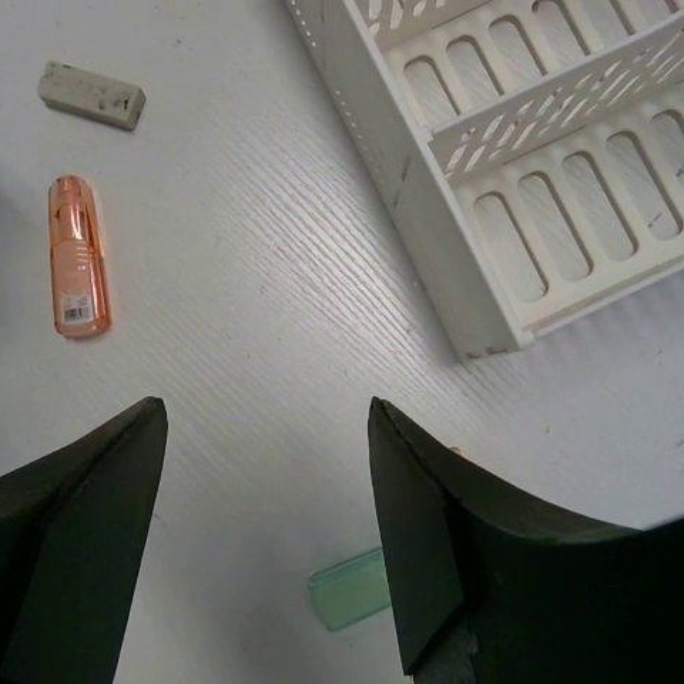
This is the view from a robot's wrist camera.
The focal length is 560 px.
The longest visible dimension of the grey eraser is six centimetres.
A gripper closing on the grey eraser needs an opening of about two centimetres.
